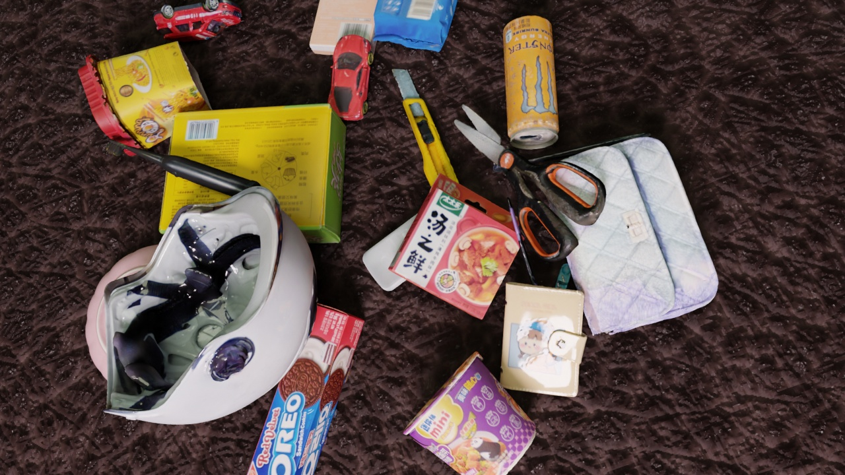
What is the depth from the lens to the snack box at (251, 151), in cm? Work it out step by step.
Edges: (165, 177), (344, 177)
Physical span across the view ~ 22.0 cm
Span in pixels = 344 - 165 = 179 px
Focal length ~ 610 px
Depth = focal length * physical span / span in pixels = 610 * 22.0 / 179 = 75.0 cm
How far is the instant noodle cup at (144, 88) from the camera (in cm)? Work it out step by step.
Edges: (92, 116), (198, 73)
Physical span across the view ~ 14.7 cm
Span in pixels = sqrt((198 - 92)**2 + (116 - 73)**2) = 114 px
Depth = focal length * physical span / span in pixels = 610 * 14.7 / 114 = 78.7 cm
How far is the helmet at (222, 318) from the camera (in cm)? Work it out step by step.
Edges: (213, 203), (212, 420)
Physical span across the view ~ 22.7 cm
Span in pixels = sqrt((213 - 212)**2 + (420 - 203)**2) = 217 px
Depth = focal length * physical span / span in pixels = 610 * 22.7 / 217 = 63.8 cm
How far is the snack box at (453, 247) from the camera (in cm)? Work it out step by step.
Edges: (486, 199), (435, 296)
Physical span across the view ~ 12.1 cm
Span in pixels = sqrt((486 - 435)**2 + (296 - 199)**2) = 110 px
Depth = focal length * physical span / span in pixels = 610 * 12.1 / 110 = 67.1 cm
